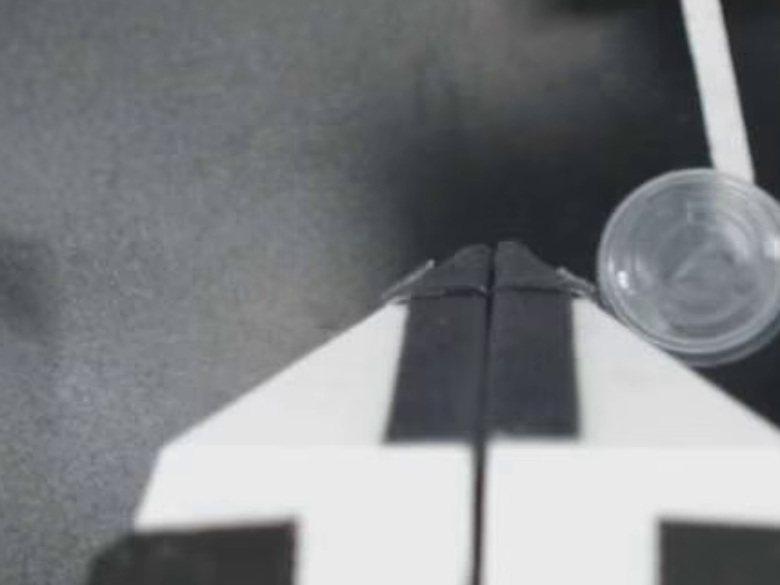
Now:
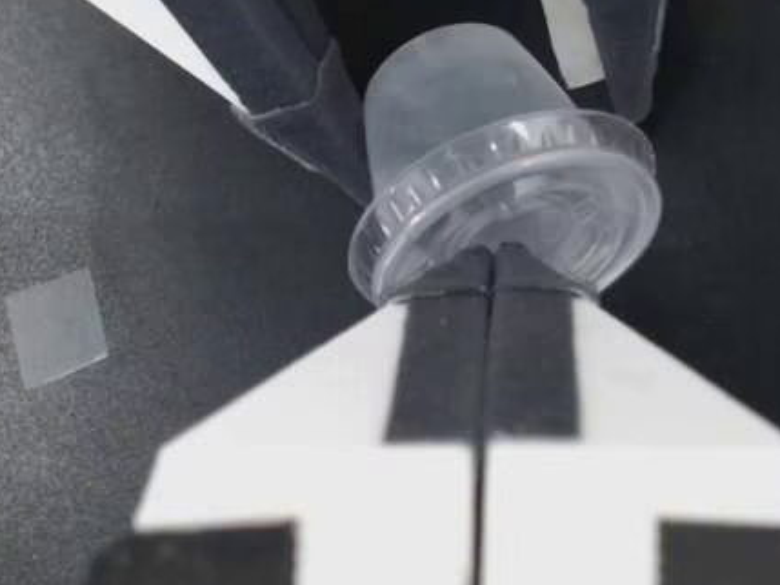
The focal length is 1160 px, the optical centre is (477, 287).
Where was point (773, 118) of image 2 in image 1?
out of view
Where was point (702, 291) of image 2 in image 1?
out of view
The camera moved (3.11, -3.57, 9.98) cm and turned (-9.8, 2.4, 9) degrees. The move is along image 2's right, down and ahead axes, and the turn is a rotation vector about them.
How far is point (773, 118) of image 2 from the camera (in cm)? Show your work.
Match in image 1: out of view, so can't triangulate
Depth ~ 17.6 cm
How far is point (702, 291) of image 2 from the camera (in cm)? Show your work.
Match in image 1: out of view, so can't triangulate
Depth ~ 17.7 cm
